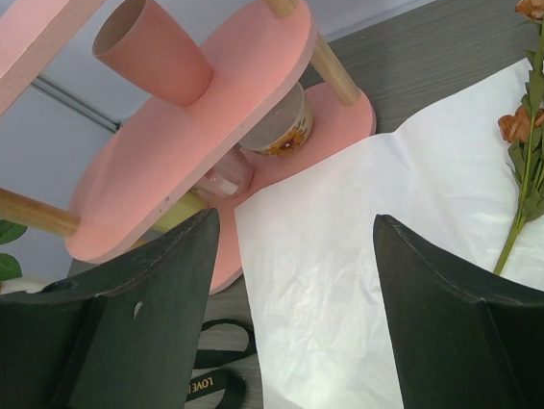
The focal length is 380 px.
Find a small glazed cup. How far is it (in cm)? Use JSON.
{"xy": [140, 42], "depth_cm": 34.2}
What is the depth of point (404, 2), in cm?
60.6
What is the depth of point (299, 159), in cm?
52.2
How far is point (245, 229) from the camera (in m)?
0.515
